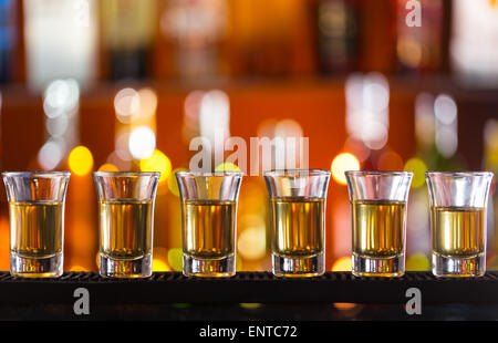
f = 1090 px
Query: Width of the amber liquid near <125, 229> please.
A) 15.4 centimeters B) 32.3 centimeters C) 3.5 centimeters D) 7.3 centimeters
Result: C)
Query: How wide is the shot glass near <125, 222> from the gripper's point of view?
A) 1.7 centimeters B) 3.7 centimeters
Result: B)
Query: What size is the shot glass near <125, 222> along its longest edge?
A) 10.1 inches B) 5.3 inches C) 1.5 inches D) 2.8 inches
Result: D)
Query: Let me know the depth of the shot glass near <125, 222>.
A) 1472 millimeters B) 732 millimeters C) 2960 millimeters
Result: B)
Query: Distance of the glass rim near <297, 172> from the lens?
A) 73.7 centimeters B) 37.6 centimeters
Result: A)
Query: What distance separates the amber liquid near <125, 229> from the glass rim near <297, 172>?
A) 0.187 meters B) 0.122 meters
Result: B)
